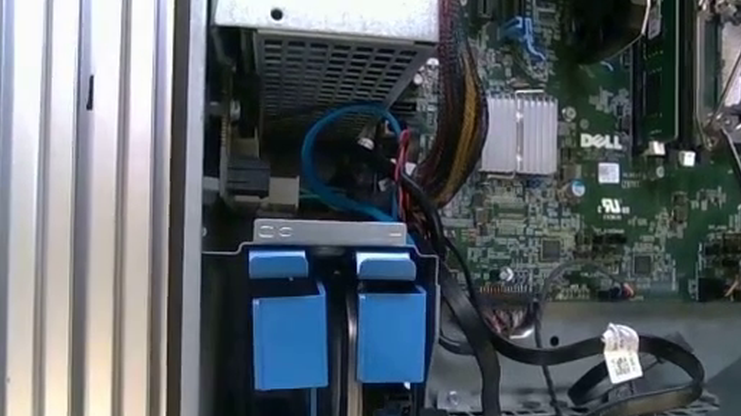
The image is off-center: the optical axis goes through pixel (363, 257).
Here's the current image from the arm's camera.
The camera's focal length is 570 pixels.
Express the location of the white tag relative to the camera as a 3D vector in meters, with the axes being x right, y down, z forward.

(0.092, 0.037, 0.206)

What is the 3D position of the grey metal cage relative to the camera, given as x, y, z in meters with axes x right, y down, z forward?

(-0.009, -0.007, 0.164)

